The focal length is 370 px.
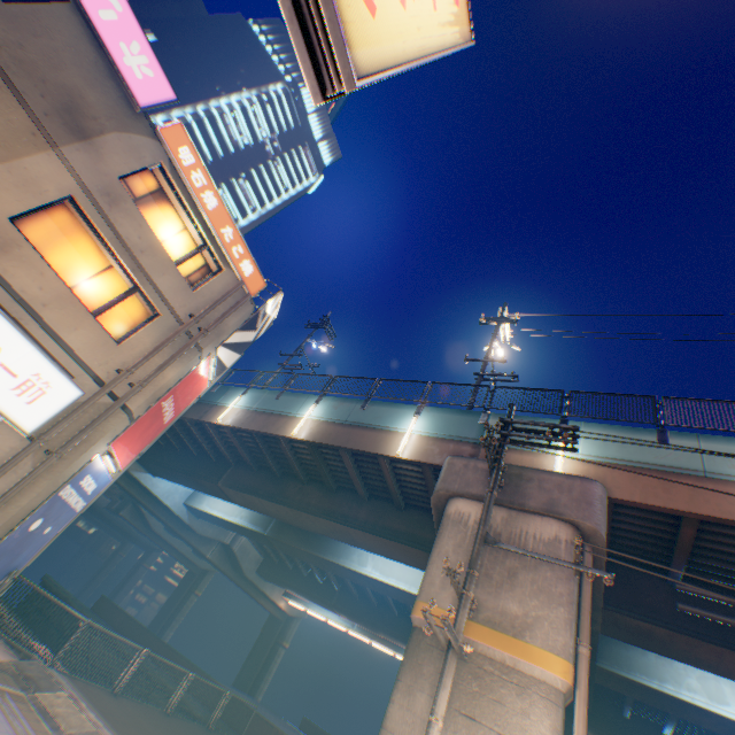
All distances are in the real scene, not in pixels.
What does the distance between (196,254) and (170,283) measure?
1.54 m

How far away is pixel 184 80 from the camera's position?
40531 millimetres

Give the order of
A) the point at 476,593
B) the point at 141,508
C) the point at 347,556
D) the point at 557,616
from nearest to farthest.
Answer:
the point at 557,616 → the point at 476,593 → the point at 347,556 → the point at 141,508

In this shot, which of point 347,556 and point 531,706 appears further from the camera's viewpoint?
point 347,556

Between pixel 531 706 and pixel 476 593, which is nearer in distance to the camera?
pixel 531 706

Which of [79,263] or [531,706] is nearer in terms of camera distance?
[531,706]

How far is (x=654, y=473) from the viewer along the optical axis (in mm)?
9844

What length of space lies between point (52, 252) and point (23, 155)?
7.28 ft

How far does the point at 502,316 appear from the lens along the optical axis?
61.3ft

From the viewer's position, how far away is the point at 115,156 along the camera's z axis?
34.0 ft

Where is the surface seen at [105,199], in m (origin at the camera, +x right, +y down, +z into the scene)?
(-7.28, -4.67, 10.20)

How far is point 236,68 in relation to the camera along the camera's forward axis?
151 feet

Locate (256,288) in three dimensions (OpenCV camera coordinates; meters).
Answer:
(-4.42, -3.14, 14.67)

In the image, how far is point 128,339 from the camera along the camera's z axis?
35.9 ft

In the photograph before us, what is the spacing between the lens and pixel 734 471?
30.3 ft

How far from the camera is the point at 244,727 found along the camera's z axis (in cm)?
1547

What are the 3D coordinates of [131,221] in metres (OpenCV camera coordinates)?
(-6.93, -4.30, 10.79)

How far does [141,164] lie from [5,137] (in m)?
3.08

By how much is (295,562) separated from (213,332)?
85.8ft

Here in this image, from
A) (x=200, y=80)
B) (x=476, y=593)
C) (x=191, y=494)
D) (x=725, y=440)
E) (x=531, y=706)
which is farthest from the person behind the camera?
(x=200, y=80)

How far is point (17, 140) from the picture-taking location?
28.3 ft

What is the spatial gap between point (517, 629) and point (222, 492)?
17459 millimetres

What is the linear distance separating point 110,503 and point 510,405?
6758 centimetres
